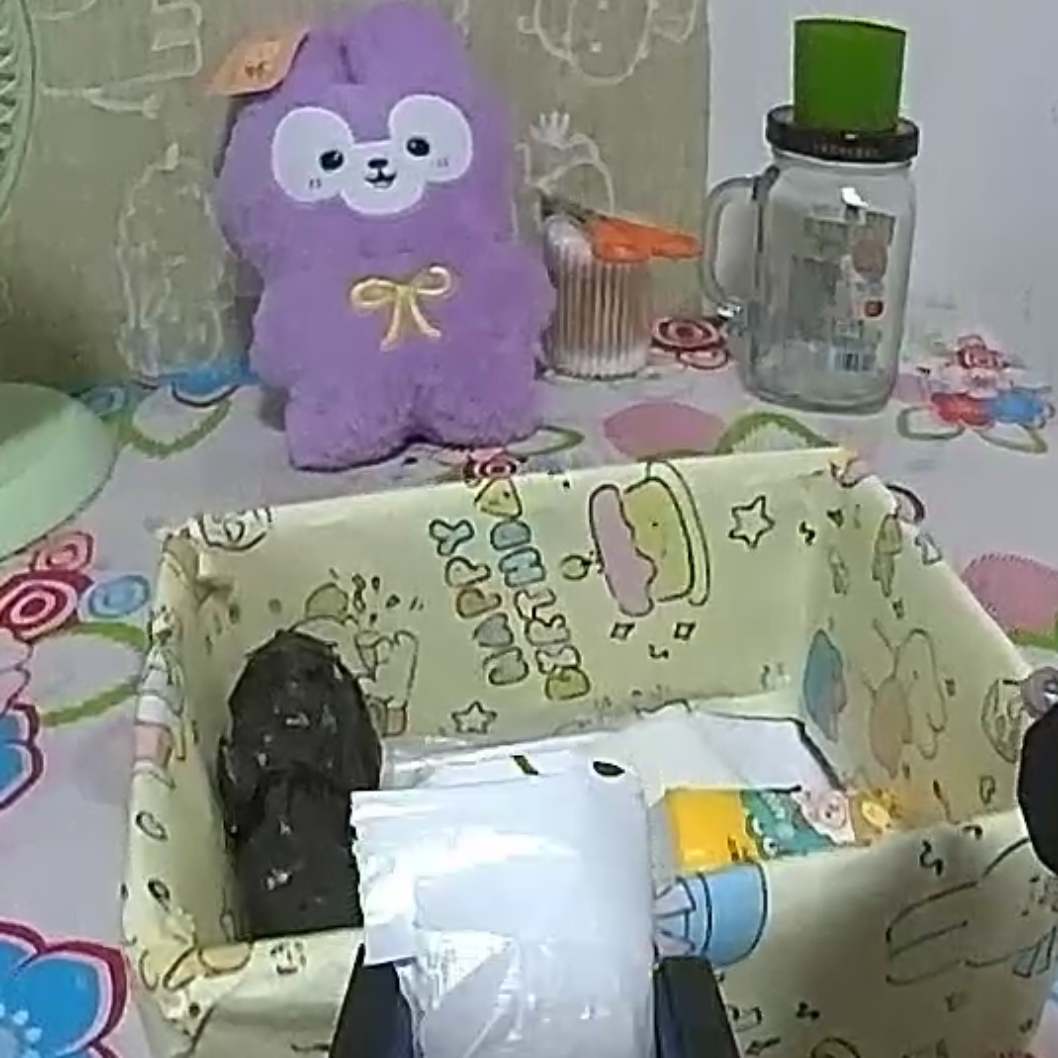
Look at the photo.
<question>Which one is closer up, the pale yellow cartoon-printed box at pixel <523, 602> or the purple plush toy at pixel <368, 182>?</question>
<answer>Going with the pale yellow cartoon-printed box.</answer>
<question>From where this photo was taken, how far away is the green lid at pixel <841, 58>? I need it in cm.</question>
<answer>It's 48.1 cm away.</answer>
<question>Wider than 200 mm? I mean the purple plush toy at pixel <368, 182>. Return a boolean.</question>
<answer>False</answer>
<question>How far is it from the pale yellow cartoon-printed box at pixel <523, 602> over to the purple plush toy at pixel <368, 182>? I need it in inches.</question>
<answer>It comes to 10.3 in.</answer>
